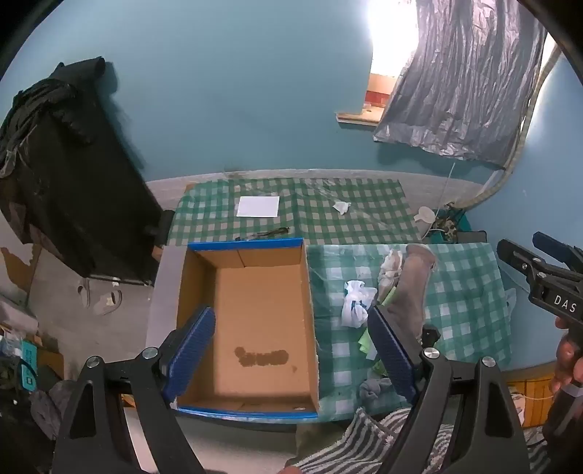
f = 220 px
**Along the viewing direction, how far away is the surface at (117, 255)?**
Close to 83.4 cm.

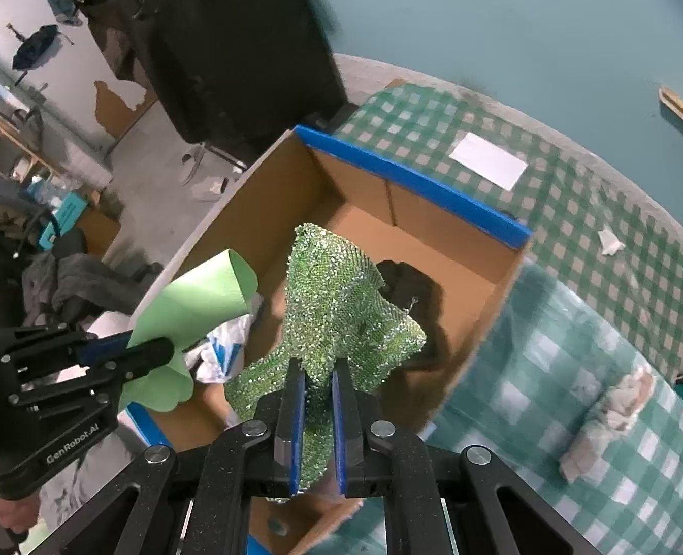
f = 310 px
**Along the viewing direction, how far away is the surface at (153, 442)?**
Close to 19.3 cm.

